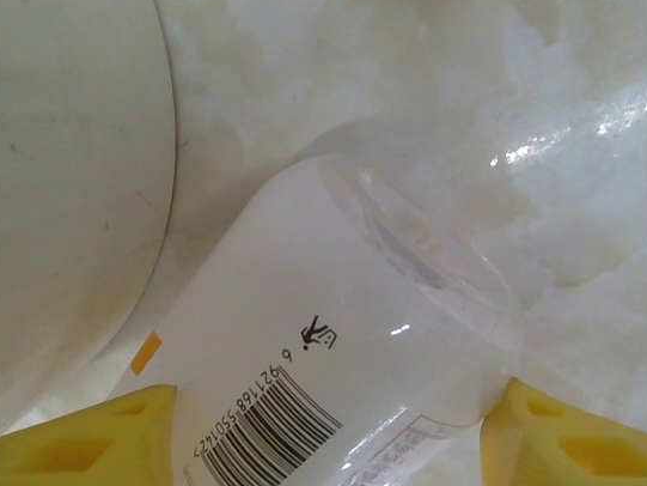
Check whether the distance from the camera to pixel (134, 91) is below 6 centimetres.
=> No
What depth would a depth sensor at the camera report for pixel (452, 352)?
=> Roughly 8.2 centimetres from the viewpoint.
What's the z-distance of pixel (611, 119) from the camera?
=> 11.5 centimetres, roughly.
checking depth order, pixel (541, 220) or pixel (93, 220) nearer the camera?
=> Looks like pixel (93, 220).
